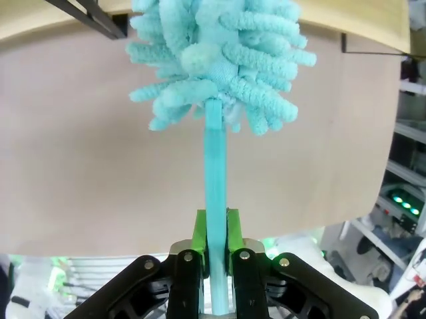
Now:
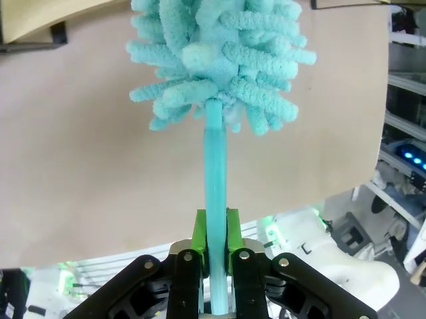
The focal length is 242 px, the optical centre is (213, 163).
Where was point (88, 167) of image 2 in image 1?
[120, 161]
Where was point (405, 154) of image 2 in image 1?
[395, 198]
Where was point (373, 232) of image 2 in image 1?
[357, 272]
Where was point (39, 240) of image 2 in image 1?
[45, 229]
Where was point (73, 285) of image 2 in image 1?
[63, 284]
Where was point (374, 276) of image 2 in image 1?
[369, 299]
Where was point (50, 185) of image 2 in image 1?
[73, 173]
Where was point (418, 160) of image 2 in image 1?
[407, 205]
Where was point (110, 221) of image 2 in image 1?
[128, 220]
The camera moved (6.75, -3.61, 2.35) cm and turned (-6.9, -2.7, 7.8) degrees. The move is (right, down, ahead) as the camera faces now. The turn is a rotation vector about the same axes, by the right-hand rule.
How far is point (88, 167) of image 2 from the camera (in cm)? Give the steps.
Same point in image 1: (120, 161)
Lens distortion: too large to triangulate
Estimated depth ~ 36.6 cm
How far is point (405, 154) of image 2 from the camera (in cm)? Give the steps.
Same point in image 1: (395, 198)
Lens distortion: too large to triangulate
Estimated depth ~ 152.5 cm
